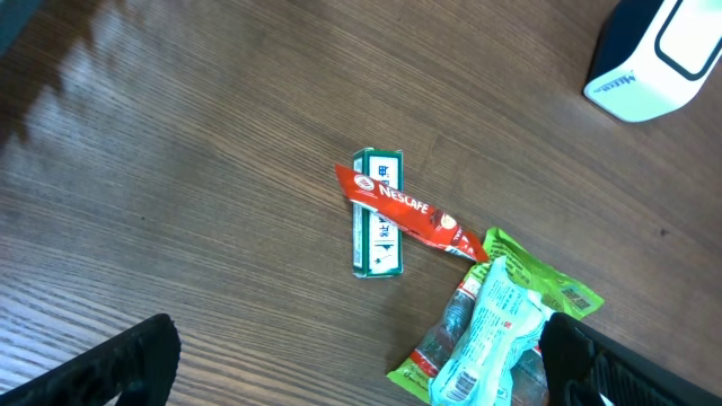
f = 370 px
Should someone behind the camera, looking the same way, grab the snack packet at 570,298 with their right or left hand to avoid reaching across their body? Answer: right
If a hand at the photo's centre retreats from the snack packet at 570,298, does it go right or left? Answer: left
